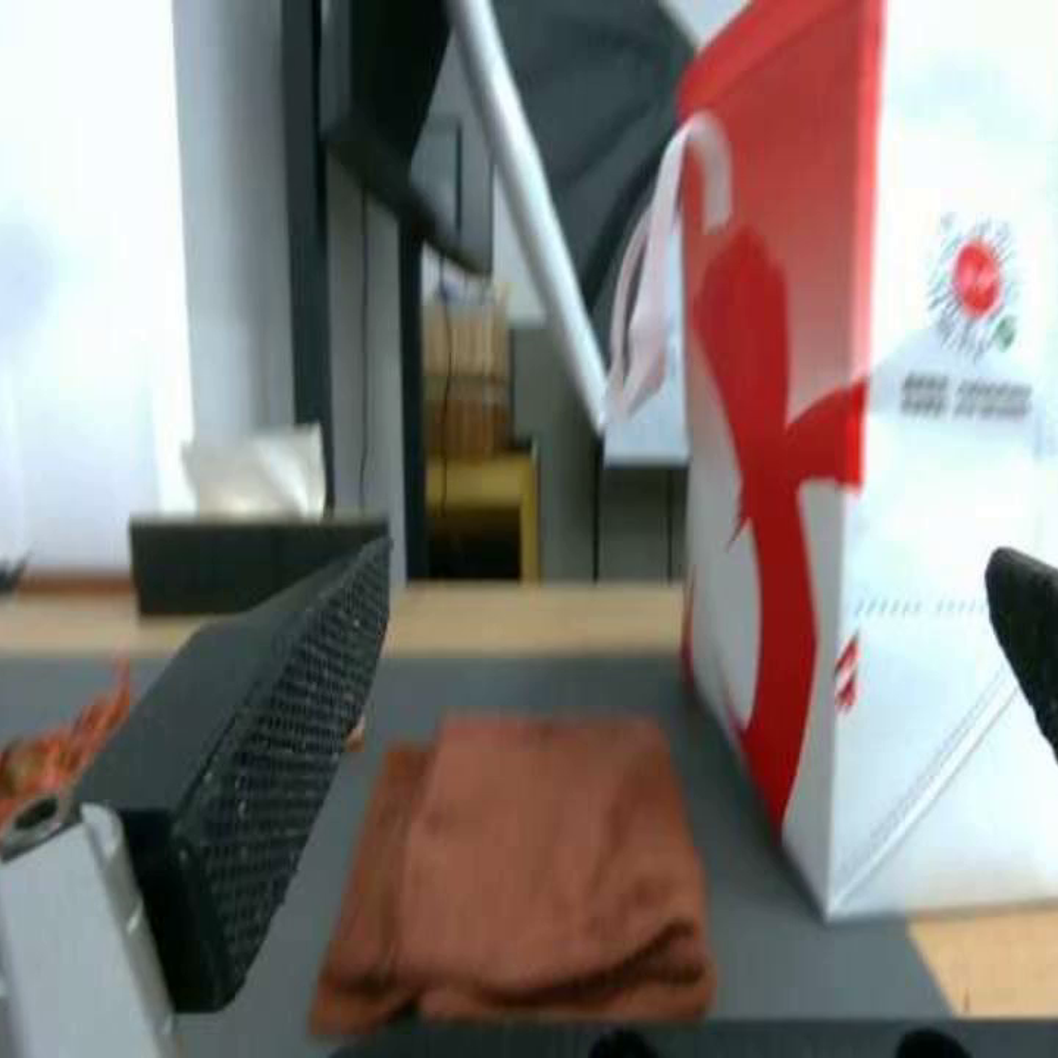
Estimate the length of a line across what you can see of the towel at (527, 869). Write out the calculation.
Physical size ≈ 15.8 cm
Opposite edges: (347, 880), (699, 859)
Apparent size = √((699 - 347)² + (880 - 859)²) = 353 px
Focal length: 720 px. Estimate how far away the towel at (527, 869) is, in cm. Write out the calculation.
Distance from the camera = focal length · physical size / apparent size = 720 · 15.8 / 353 = 32.2 cm
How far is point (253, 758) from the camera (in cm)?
8.0
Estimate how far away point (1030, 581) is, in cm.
11.0
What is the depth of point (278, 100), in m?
1.063
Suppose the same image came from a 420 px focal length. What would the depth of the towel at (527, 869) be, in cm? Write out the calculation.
Distance from the camera = focal length · physical size / apparent size = 420 · 15.8 / 353 = 18.8 cm
